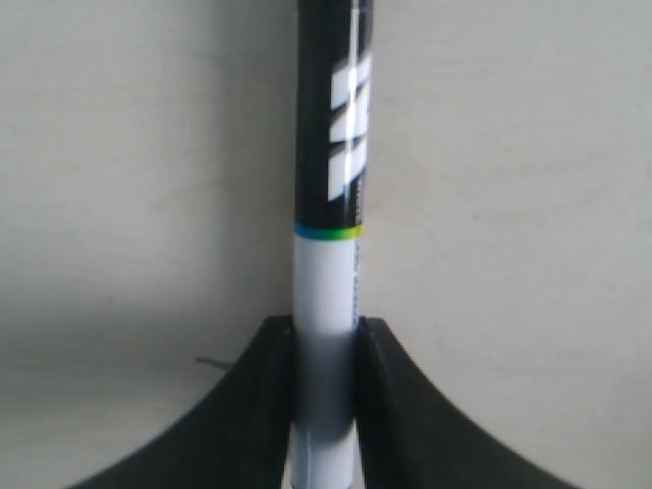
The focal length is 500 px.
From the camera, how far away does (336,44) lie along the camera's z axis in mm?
91

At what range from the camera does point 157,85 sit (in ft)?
0.379

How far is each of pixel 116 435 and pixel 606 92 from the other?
0.152 metres

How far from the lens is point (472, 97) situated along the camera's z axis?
11.6 cm

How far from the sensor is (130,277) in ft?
0.418

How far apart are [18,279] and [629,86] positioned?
15.3 centimetres

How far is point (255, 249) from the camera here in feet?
0.411

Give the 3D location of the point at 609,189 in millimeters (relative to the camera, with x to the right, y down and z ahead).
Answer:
(68, -8, 121)

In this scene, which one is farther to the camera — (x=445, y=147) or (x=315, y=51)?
(x=445, y=147)

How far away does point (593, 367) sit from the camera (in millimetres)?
133

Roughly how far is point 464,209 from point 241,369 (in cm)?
6.6

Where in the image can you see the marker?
(332, 205)

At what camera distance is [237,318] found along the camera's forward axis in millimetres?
130

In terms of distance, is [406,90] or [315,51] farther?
[406,90]

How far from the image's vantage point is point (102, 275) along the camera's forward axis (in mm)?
127

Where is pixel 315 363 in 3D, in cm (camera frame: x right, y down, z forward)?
(-0.2, 2.9, 10.4)

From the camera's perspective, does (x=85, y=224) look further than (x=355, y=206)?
Yes

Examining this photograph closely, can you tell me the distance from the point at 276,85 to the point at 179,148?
0.027 metres
